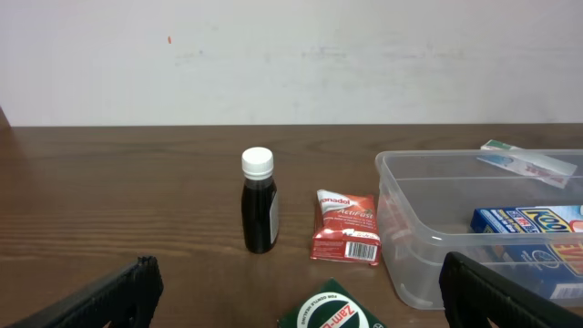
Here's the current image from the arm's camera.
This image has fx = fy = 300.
At what distance from the camera does the surface at (375, 310) appear?
0.266 m
Could you work out the distance between the surface at (230, 229) and the surface at (306, 78)?
0.338 m
Please identify which of the surface at (375, 313) and the surface at (306, 78) is nearest the camera.
The surface at (375, 313)
Range to the surface at (230, 229)?
0.356 m
How far does the surface at (183, 59) sit from the surface at (375, 310)?
0.511 m
From the surface at (30, 100), how far is the surface at (375, 313)?
0.723 m
I'd like the distance from the camera to the surface at (30, 100).
0.580 m
Check if the surface at (66, 180) is closer to camera than the surface at (183, 59).
Yes
